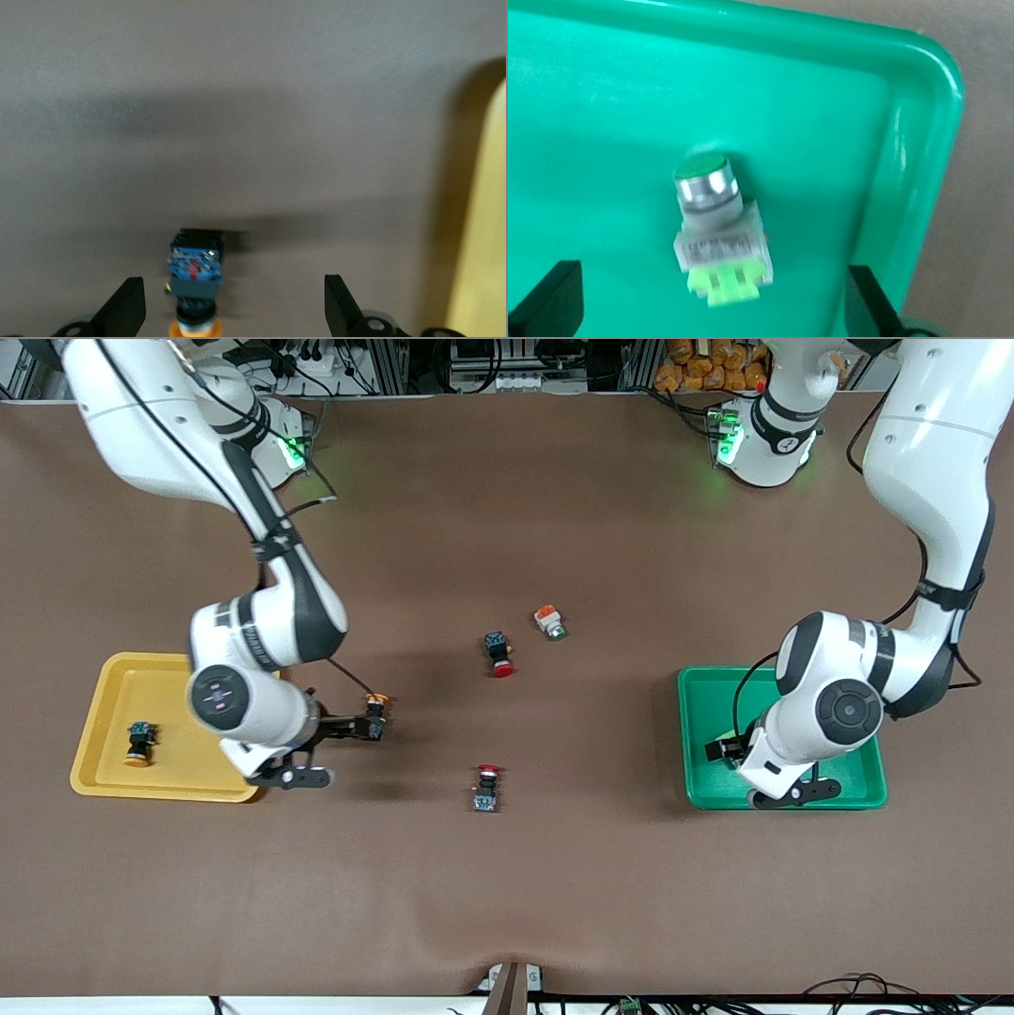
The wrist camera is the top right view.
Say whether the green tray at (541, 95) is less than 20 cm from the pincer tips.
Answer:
yes
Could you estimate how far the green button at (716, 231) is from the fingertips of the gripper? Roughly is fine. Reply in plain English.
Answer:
The Euclidean distance from the gripper fingertips to the green button at (716, 231) is 3 cm.
